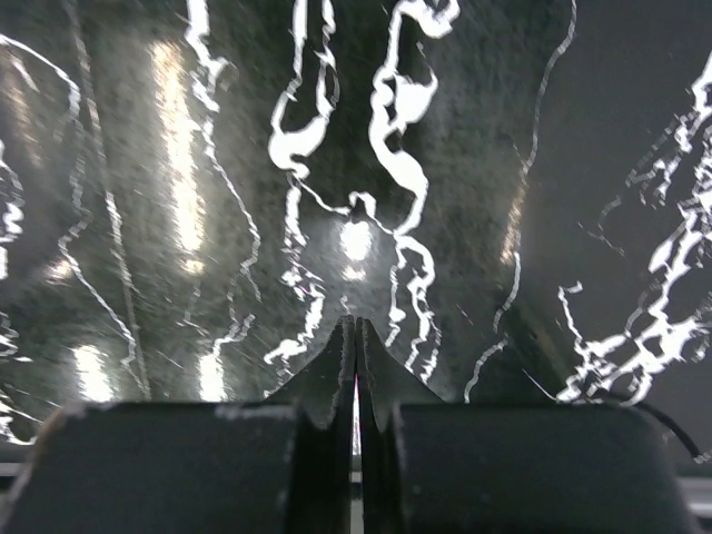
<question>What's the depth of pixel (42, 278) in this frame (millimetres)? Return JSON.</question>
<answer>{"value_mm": 198}</answer>
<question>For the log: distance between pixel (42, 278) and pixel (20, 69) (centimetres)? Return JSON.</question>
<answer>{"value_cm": 9.0}</answer>
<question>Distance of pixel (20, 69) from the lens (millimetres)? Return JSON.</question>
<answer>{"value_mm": 156}</answer>
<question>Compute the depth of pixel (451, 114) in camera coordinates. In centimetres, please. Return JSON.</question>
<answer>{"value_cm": 16.8}</answer>
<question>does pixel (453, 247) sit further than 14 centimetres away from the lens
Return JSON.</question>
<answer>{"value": true}</answer>
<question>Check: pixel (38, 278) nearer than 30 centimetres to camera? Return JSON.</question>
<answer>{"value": true}</answer>
